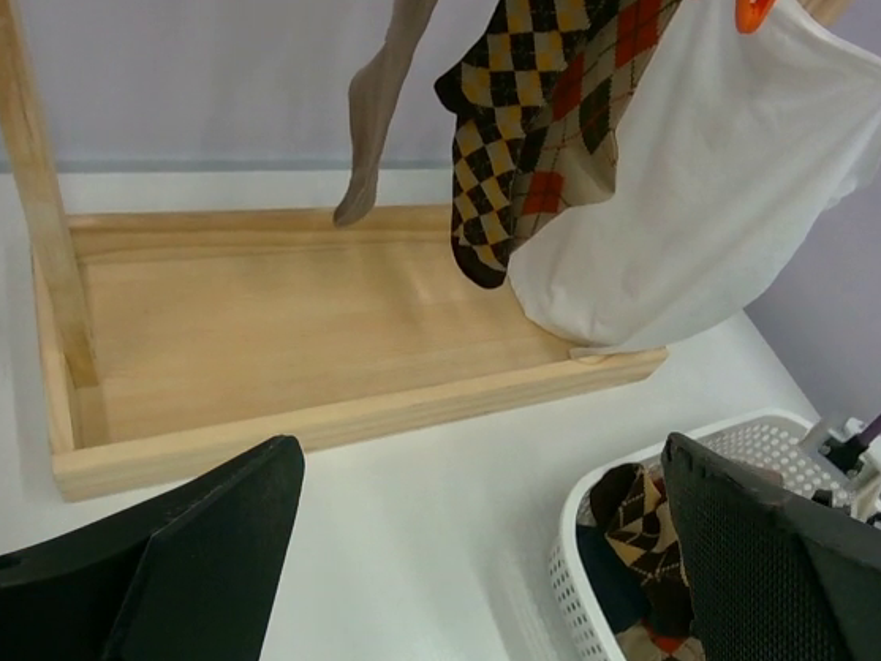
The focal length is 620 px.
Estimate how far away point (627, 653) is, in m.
0.479
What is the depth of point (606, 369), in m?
0.636
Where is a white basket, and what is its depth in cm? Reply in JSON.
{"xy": [764, 440], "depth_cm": 63.7}
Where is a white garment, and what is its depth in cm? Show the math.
Location: (745, 132)
Edges: (600, 353), (819, 26)
Size in the image = √((819 - 600)² + (353 - 26)²) = 394 px
Actual size ≈ 32.9 cm
Depth = focal length · actual size / size in the image = 620 · 32.9 / 394 = 51.8 cm
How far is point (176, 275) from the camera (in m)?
0.569
